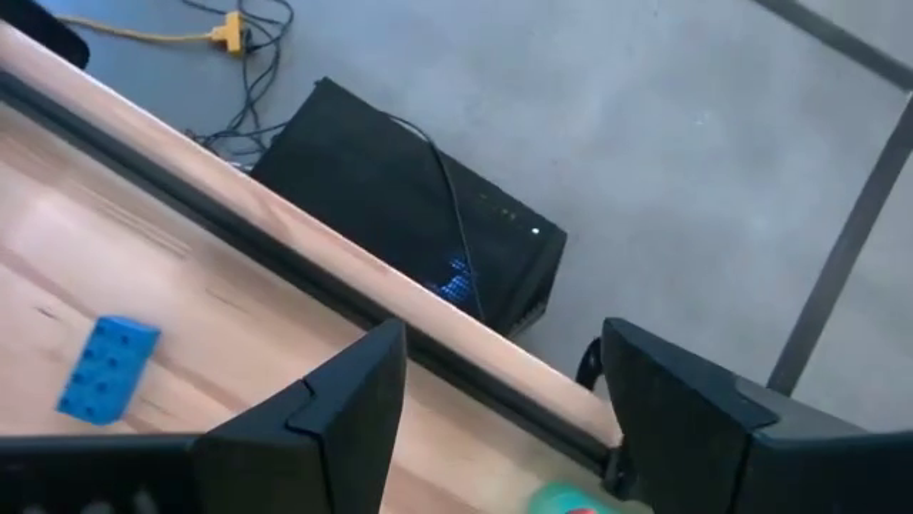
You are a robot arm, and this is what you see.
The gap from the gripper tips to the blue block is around 31.5 cm.
